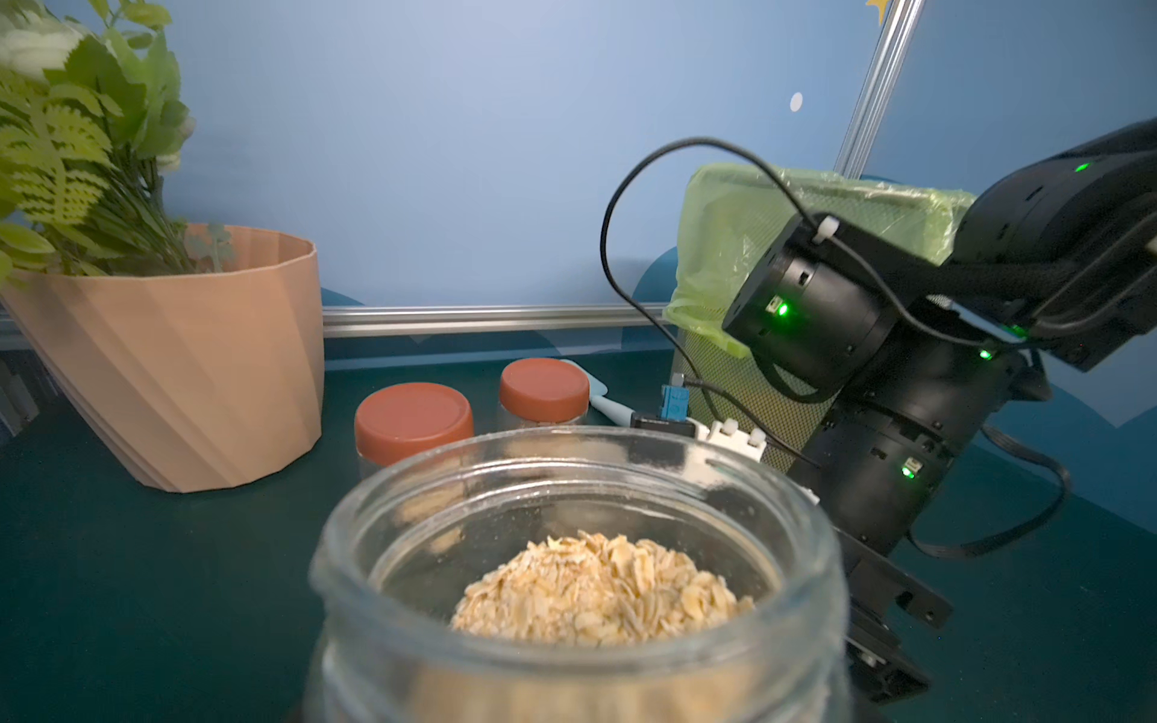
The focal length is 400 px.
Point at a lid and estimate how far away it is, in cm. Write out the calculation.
Location: (544, 393)
Edges: (499, 390), (589, 390)
Span in pixels = 589 - 499 = 90 px
True span ≈ 7.1 cm
Distance = focal length · true span / span in pixels = 400 · 7.1 / 90 = 31.6 cm
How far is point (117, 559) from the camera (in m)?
0.28
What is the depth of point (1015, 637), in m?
0.32
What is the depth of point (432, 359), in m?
0.57
